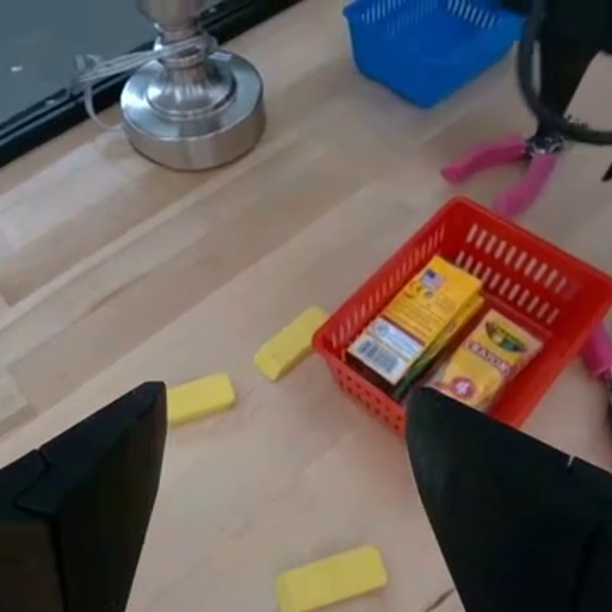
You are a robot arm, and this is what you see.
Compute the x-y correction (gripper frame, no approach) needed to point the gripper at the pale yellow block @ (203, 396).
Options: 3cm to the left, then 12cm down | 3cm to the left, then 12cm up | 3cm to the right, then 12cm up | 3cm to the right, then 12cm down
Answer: 3cm to the left, then 12cm down
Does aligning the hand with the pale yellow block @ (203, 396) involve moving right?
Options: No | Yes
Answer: No
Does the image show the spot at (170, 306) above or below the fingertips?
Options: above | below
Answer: above
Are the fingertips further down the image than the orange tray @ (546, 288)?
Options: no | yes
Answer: yes
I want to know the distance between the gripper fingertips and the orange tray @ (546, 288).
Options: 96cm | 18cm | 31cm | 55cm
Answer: 31cm
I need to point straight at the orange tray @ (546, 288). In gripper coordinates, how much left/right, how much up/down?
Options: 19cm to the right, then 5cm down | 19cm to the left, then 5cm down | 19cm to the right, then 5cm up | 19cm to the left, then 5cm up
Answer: 19cm to the right, then 5cm down
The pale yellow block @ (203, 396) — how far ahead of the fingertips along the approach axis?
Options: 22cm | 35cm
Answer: 22cm
